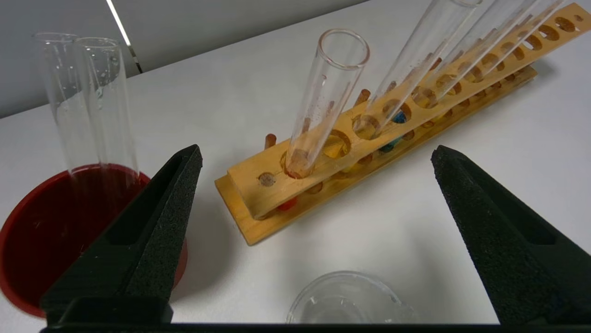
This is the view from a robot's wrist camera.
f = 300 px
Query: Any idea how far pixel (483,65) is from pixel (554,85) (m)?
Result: 0.234 m
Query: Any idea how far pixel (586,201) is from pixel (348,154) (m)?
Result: 0.296 m
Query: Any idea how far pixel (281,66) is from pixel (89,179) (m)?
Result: 0.246 m
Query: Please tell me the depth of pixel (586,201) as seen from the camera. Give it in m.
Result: 0.314 m
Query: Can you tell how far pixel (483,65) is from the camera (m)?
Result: 0.255 m
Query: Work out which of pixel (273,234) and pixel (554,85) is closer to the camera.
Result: pixel (273,234)
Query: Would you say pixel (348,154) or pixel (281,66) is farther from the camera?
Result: pixel (281,66)
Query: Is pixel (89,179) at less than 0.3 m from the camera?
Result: yes
